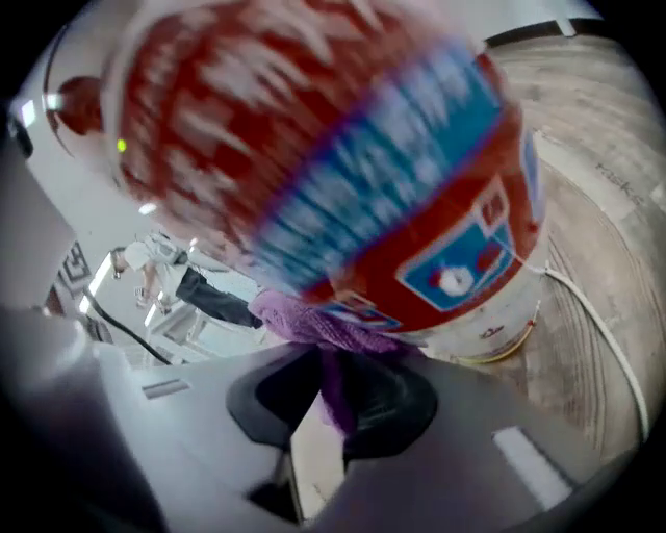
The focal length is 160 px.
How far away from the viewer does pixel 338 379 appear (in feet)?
0.292

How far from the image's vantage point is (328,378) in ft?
0.295

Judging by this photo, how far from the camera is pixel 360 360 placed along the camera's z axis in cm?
8.7
